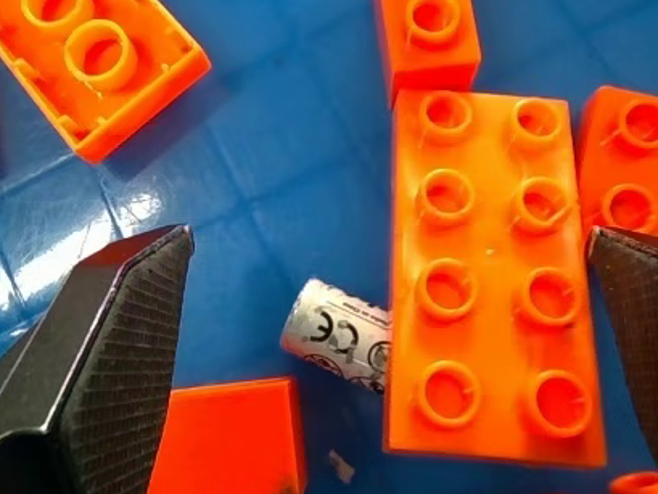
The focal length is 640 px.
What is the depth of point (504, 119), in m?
0.111
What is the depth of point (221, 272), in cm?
12.7
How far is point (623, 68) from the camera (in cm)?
12.9
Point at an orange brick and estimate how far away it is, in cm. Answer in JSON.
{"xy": [90, 45], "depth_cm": 12.7}
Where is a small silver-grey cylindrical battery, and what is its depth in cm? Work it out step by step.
Location: (333, 329)
Endpoints: (328, 369), (360, 300)
Size in the image = sqrt((360 - 328)^2 + (369 - 300)^2) = 76 px
True size ≈ 1.3 cm
Distance = focal length * true size / size in the image = 640 * 1.3 / 76 = 10.9 cm
